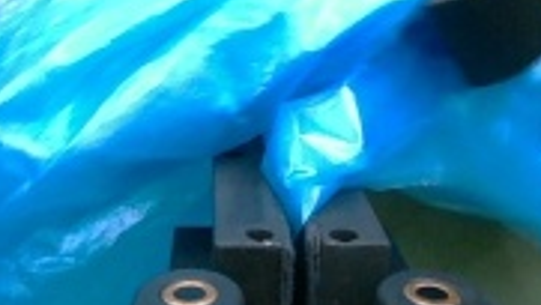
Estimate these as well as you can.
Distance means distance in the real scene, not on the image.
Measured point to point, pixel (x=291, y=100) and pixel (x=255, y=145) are 0.9 centimeters apart.
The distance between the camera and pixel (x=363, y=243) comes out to 7.9 centimeters.
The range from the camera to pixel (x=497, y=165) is 12.4 centimeters.
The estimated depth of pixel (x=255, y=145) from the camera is 9.9 centimeters.
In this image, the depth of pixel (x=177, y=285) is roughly 7.1 centimeters.
